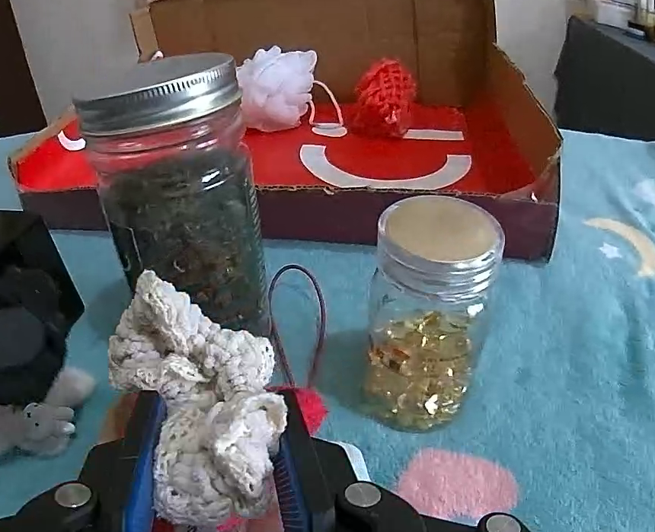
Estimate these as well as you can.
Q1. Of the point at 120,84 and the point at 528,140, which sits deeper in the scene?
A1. The point at 528,140

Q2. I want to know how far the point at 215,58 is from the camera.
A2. 14.4 cm

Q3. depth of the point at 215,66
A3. 13.2 cm

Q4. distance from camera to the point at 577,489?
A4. 14.3 cm

